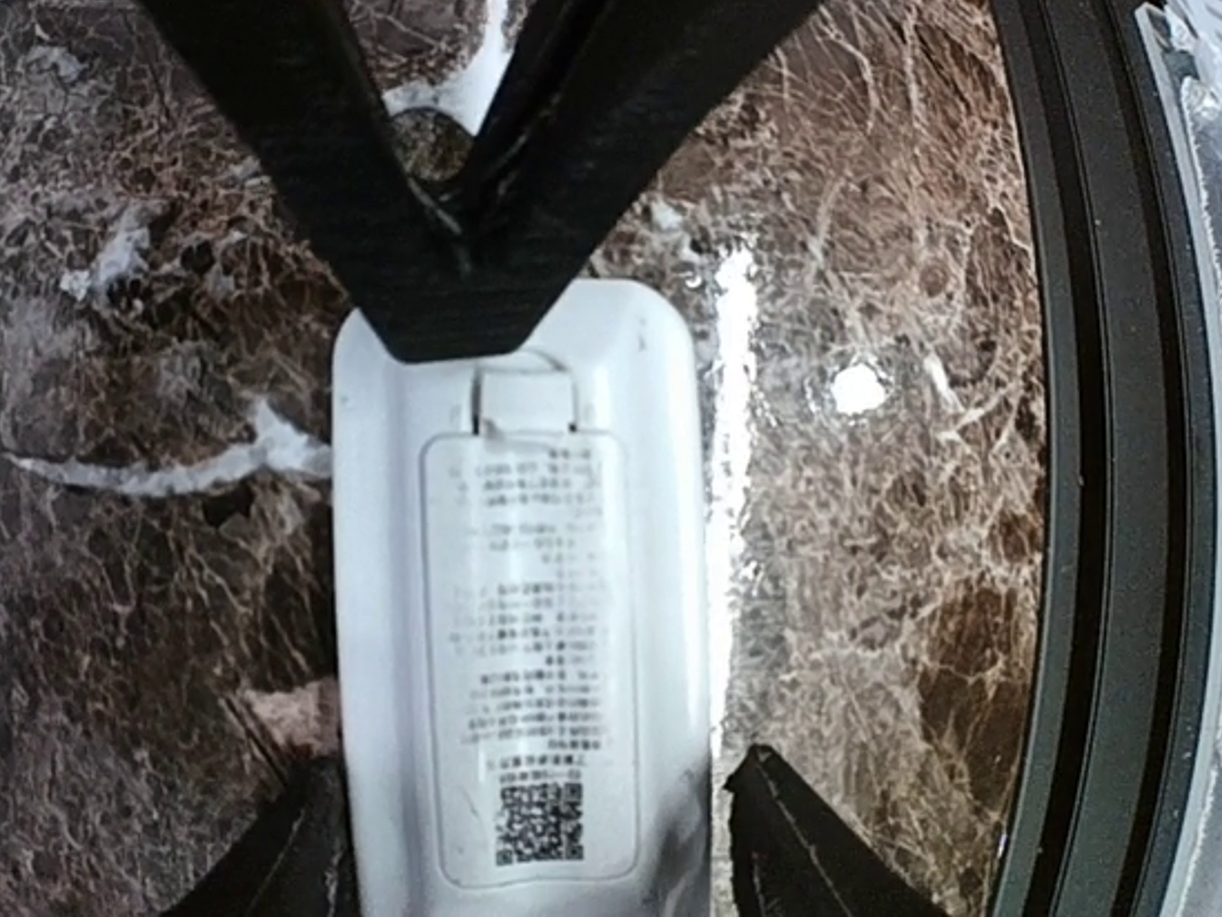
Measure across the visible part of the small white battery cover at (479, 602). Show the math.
True size ≈ 4.6 cm
Opposite edges: (338, 607), (705, 596)
Apparent size = √((705 − 338)² + (607 − 596)²) = 367 px
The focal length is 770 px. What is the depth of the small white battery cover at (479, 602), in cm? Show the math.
Depth = focal length × true size / apparent size = 770 × 4.6 / 367 = 9.7 cm
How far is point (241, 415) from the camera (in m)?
0.110
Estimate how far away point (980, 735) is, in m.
0.109
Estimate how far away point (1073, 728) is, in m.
0.110
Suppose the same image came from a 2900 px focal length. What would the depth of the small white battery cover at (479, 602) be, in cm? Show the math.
Depth = focal length × true size / apparent size = 2900 × 4.6 / 367 = 36.3 cm
